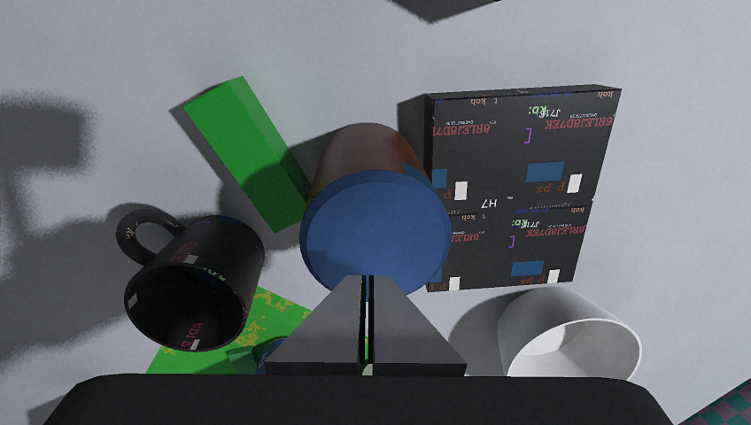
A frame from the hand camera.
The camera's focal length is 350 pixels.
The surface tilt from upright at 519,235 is 90°.
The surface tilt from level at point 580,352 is 76°.
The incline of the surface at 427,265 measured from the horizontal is 0°.
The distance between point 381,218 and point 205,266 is 4.8 inches.
